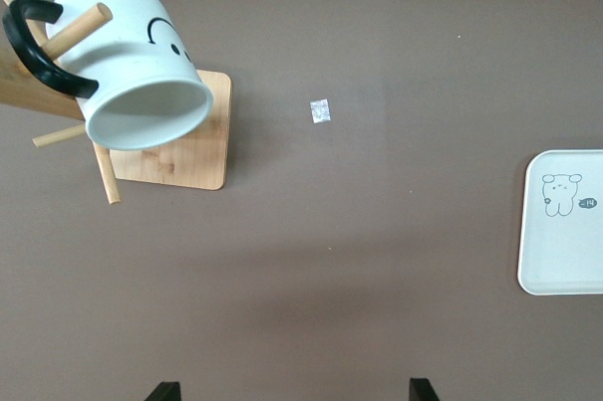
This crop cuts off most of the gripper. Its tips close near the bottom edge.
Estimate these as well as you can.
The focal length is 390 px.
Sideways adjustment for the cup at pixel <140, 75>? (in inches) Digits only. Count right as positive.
-4.4
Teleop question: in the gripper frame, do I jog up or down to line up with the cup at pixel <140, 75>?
up
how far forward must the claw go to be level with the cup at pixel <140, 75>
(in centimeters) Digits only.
10.7
